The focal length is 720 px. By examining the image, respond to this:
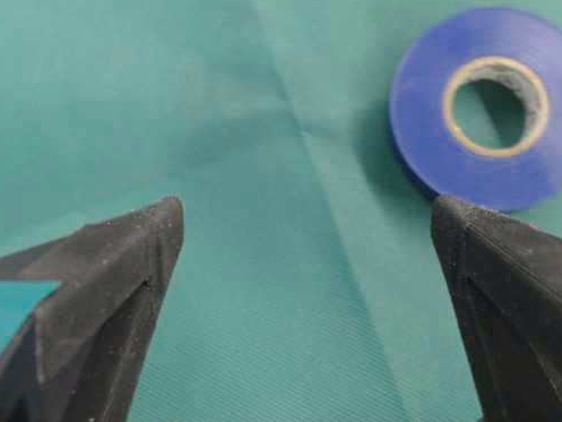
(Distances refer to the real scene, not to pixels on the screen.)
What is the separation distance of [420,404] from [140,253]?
0.157 metres

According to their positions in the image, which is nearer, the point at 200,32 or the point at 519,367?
the point at 519,367

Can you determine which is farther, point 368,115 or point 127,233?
point 368,115

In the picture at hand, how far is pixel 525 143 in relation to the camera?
0.260m

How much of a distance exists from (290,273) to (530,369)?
0.149 metres

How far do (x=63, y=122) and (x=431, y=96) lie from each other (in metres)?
0.141

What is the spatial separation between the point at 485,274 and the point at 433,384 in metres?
0.144

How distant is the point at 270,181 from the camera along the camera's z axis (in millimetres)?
277

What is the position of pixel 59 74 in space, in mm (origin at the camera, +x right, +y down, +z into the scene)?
(-87, -54, 286)

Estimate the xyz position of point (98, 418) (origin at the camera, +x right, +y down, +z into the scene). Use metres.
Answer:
(-0.031, 0.036, 0.127)

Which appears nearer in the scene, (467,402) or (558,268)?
(558,268)

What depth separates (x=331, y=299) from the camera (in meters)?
0.269

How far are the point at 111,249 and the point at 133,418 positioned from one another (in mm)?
157

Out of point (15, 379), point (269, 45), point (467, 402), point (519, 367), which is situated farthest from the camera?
point (269, 45)

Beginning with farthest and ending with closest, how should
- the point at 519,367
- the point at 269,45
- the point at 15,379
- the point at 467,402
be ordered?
1. the point at 269,45
2. the point at 467,402
3. the point at 519,367
4. the point at 15,379

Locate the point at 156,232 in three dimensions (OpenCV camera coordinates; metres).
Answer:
(-0.025, 0.004, 0.147)

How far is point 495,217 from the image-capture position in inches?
5.61

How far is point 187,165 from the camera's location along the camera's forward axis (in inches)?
11.00

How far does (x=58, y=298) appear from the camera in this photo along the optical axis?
0.104 metres

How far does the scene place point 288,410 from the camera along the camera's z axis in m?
0.263

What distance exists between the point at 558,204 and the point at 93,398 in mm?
200

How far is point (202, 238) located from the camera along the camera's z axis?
10.82 inches

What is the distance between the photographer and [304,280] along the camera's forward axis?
0.271 m
